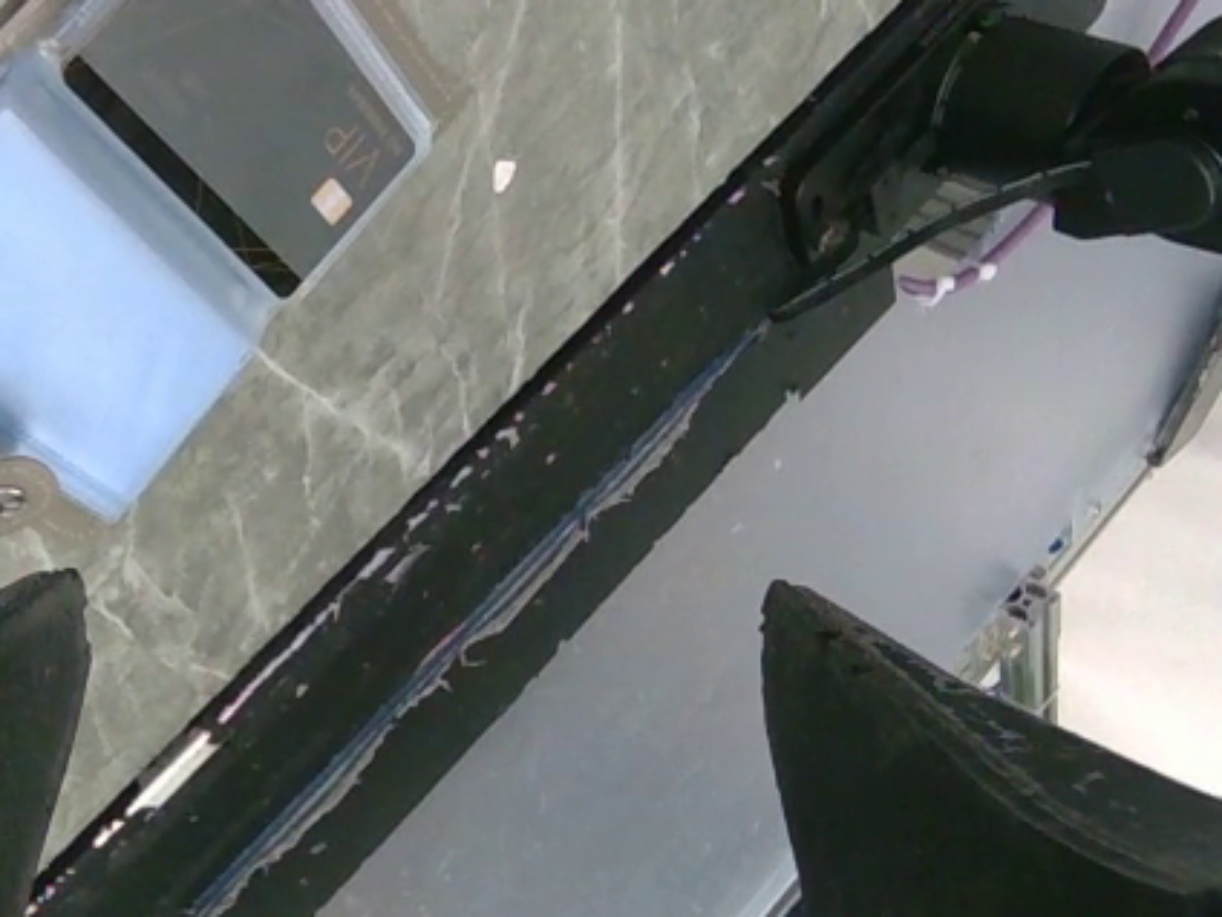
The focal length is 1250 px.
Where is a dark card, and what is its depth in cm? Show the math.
Pixel: (214, 73)
Edges: (167, 181), (324, 24)
Size in the image = √((324 - 167)² + (181 - 24)²) = 222 px
Real size ≈ 5.3 cm
Depth = focal length · real size / size in the image = 1250 · 5.3 / 222 = 29.8 cm
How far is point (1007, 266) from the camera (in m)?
0.61
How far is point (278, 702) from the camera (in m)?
0.41
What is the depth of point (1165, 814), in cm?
8.0
